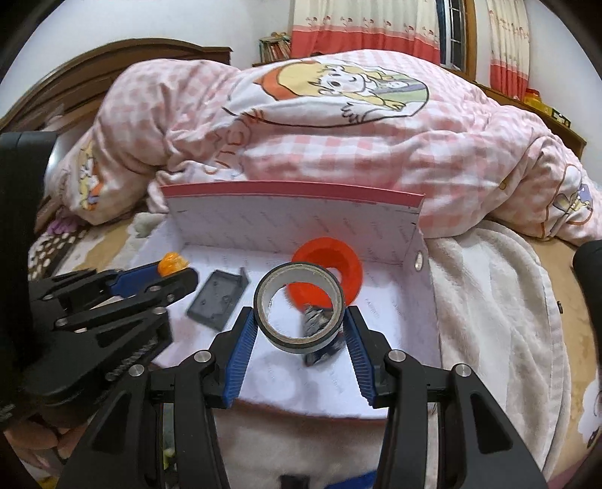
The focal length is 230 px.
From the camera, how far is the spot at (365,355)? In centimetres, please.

8.0 cm

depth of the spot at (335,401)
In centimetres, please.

14.7 cm

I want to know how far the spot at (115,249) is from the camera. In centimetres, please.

30.7 cm

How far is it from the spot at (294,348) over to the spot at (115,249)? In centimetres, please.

38.3 cm

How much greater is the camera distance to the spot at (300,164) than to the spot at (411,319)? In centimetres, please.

5.9 cm

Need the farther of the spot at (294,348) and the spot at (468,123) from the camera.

The spot at (468,123)

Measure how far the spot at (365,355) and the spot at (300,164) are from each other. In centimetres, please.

20.9 cm

